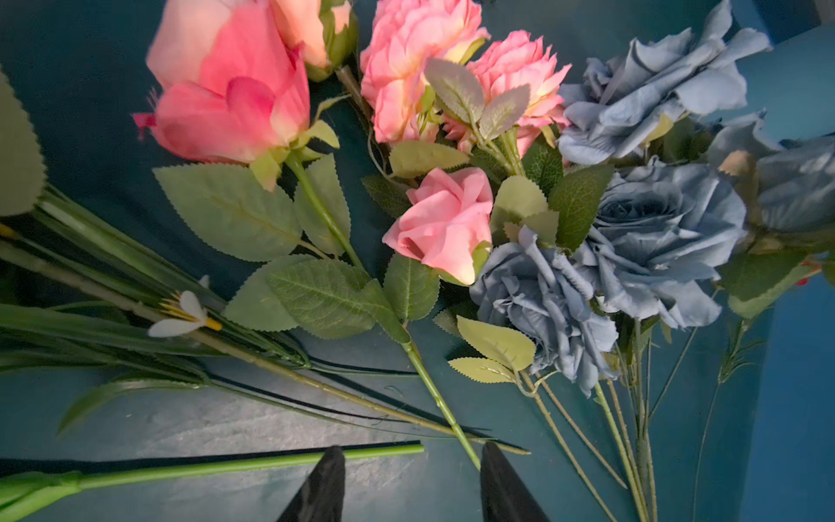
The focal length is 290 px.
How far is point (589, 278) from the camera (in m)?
0.153
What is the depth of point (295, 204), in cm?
15.3
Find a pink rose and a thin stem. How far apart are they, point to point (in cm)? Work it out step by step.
Pink rose: at (436, 234), depth ≈ 13.9 cm
Thin stem: at (622, 479), depth ≈ 30.1 cm
Difference across the image ≈ 29.5 cm
Depth difference = 30.1 − 13.9 = 16.2 cm
Straight-line distance = √(difference across the image² + depth difference²) = √(29.5² + 16.2²) = 33.7 cm
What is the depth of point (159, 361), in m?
0.132
